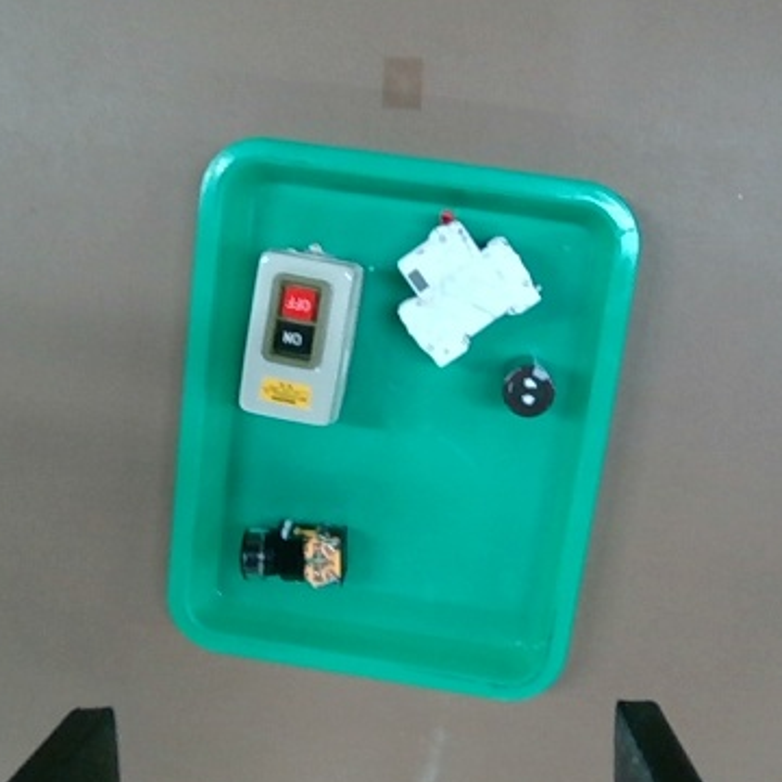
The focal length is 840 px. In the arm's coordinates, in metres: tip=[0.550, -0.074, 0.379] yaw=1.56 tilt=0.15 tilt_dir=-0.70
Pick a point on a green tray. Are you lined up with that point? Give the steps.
Green tray: pixel (463, 500)
Spot straight below the gripper: (463, 379)
Error right in the picture: about -0.001 m
Error up in the picture: about -0.080 m
Picture right, in the arm's axes = (cos(yaw), sin(yaw)) = (cos(1.56), sin(1.56)) = (0.011, 1.000)
Picture up, in the arm's axes = (-sin(yaw), cos(yaw)) = (-1.000, 0.011)
Move = error right * picture right + error up * picture up = -0.001 * (0.011, 1.000) + (-0.080) * (-1.000, 0.011) = (0.080, -0.002) m
Target = tip + move = (0.550, -0.074) + (0.080, -0.002) = (0.630, -0.076) m
Length of the move = sqrt(0.080^2 + (-0.002)^2) = 0.080 m
Lined up (within 0.02 m)? 0.080 >= 0.02, so no
